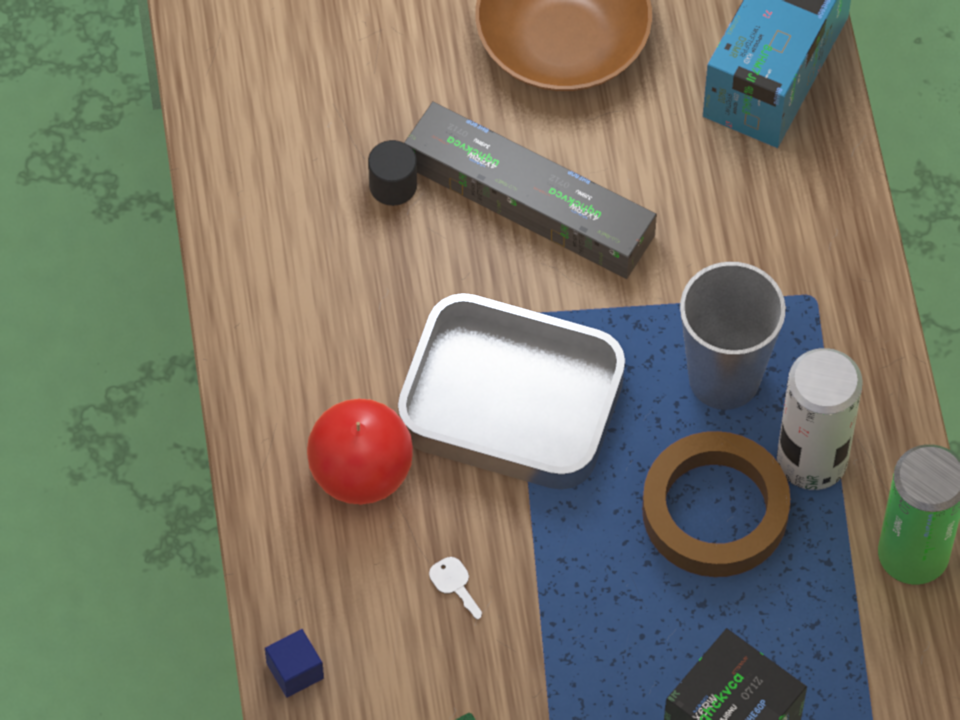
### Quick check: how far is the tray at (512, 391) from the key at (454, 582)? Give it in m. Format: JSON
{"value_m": 0.16}

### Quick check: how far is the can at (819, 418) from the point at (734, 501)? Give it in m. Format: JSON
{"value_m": 0.13}

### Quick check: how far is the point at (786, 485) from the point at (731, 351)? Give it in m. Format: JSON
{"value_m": 0.12}

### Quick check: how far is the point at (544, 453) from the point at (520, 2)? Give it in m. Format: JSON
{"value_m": 0.40}

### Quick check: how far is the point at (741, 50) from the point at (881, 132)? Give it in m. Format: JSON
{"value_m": 0.79}

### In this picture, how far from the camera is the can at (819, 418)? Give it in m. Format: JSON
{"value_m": 2.82}

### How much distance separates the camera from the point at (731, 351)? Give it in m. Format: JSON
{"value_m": 2.85}

